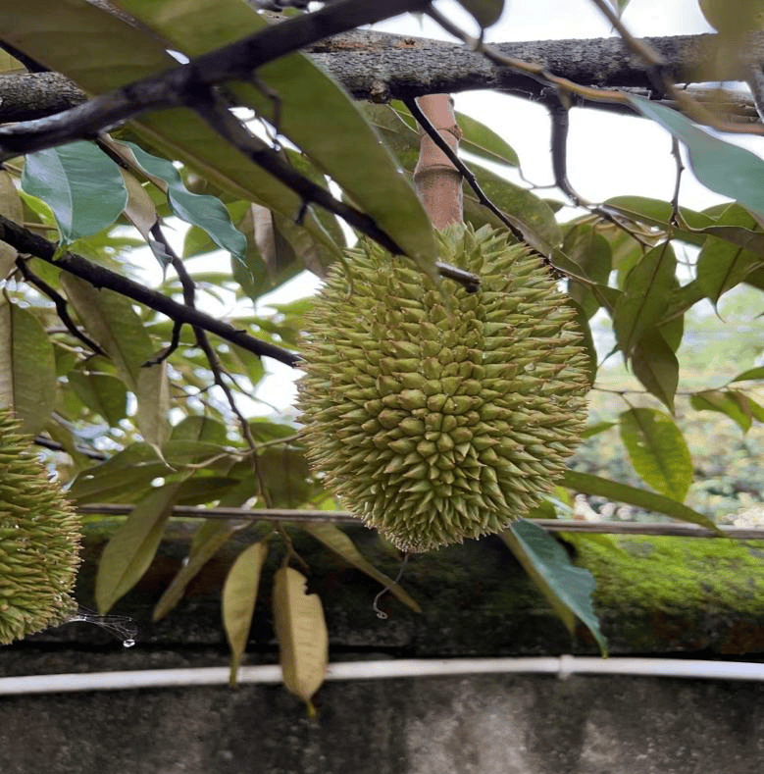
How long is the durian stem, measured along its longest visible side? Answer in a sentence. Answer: In real life, the durian stem is about 90 millimetres long.
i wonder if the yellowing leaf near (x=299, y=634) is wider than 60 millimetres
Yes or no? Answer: No.
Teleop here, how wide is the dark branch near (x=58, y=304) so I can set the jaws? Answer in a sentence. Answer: The real width of the dark branch near (x=58, y=304) is roughly 9 millimetres.
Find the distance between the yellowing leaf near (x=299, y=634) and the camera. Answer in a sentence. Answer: The image puts the yellowing leaf near (x=299, y=634) at a depth of 1081 millimetres.
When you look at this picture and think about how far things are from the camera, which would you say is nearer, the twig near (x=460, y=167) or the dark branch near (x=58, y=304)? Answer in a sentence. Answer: Out of the twig near (x=460, y=167) and the dark branch near (x=58, y=304), closest to the camera is the twig.
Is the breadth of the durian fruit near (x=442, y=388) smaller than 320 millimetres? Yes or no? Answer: Yes.
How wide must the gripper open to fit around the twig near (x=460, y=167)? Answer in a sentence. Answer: Width-wise, the twig near (x=460, y=167) comes in at 6 millimetres.
